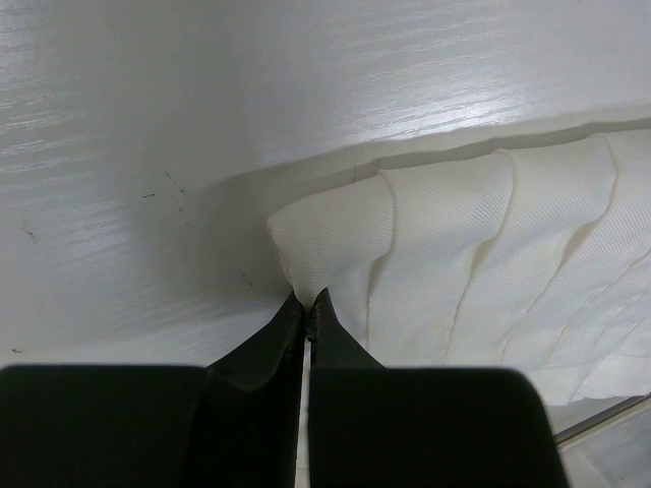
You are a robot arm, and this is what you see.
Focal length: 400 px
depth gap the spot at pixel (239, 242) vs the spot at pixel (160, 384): 9.3 cm.
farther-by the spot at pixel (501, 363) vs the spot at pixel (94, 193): 11.7 cm.
